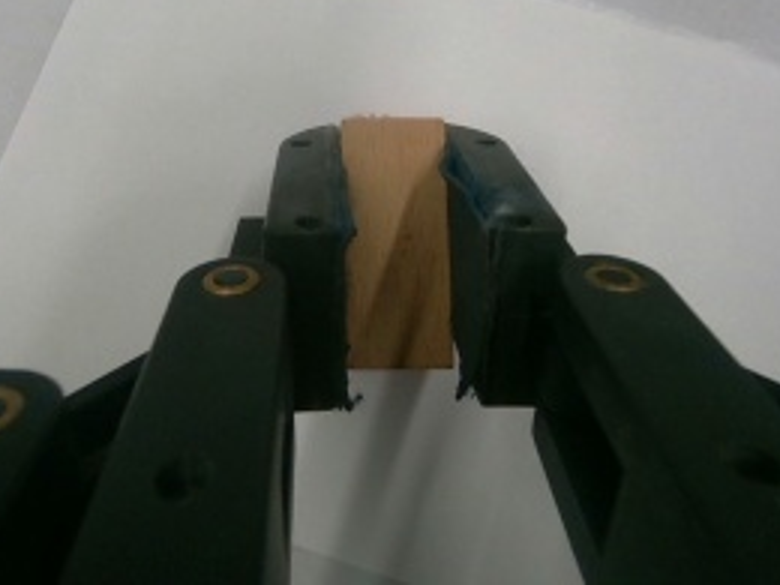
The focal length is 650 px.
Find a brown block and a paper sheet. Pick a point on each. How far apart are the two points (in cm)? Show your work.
Brown block: pixel (391, 145), depth ≈ 10.1 cm
Paper sheet: pixel (253, 28), depth ≈ 12.1 cm
Gap in the image plane ≈ 3.5 cm
Depth gap = 12.1 - 10.1 = 2.0 cm
Distance = √(gap in the image plane² + depth gap²) = √(3.5² + 2.0²) = 4.0 cm
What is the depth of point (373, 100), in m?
0.119
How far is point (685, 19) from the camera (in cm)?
12.2
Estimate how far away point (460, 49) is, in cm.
12.1
